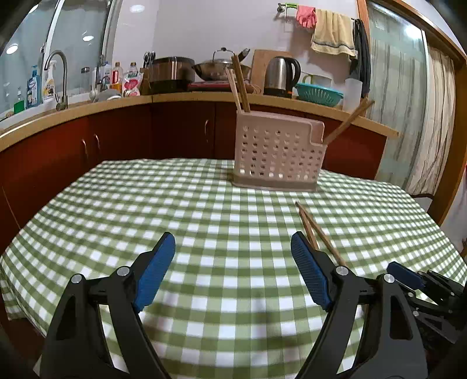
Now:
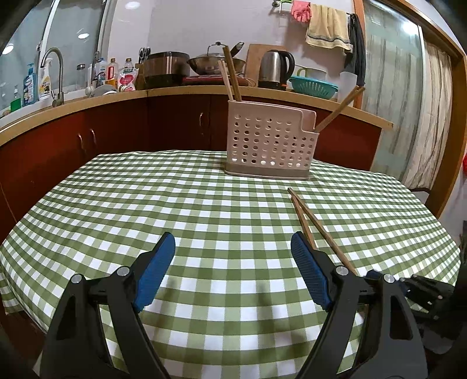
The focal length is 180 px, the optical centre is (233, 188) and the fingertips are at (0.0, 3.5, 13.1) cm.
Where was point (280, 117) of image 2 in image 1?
[289, 130]
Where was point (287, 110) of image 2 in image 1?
[296, 123]
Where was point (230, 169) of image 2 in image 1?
[238, 181]
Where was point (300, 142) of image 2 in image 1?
[308, 155]
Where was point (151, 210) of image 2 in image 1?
[158, 224]
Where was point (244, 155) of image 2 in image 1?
[252, 167]
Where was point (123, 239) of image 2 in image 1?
[131, 255]
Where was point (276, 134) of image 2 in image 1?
[284, 146]
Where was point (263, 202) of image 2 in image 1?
[271, 216]
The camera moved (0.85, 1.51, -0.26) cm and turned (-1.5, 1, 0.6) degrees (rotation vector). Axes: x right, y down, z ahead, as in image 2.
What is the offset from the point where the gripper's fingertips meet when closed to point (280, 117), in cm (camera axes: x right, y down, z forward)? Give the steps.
Same point in image 1: (289, 130)
Lens distortion: small
Corrected for the turn = (289, 130) rotated by (1.5, -1, -0.6) degrees = (285, 125)
Disparity in y = 125 - 117 = 8 px, too small to triangulate
Depth ≈ 29.9 cm
Right of the camera ≈ 8.5 cm
Down from the camera ≈ -12.7 cm
From the fingertips = (right, down, depth) - fingertips = (8.5, -12.7, 29.9) - (0.0, 3.5, 13.1) = (8.5, -16.2, 16.8) cm
Between the fingers? no
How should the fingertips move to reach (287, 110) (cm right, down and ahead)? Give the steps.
Same point in image 1: (296, 123)
Lens distortion: too large to triangulate
Depth ≈ 29.1 cm
Right of the camera ≈ 9.6 cm
Down from the camera ≈ -13.9 cm
From the fingertips = (right, down, depth) - fingertips = (9.6, -13.9, 29.1) - (0.0, 3.5, 13.1) = (9.6, -17.4, 16.0) cm
Between the fingers? no
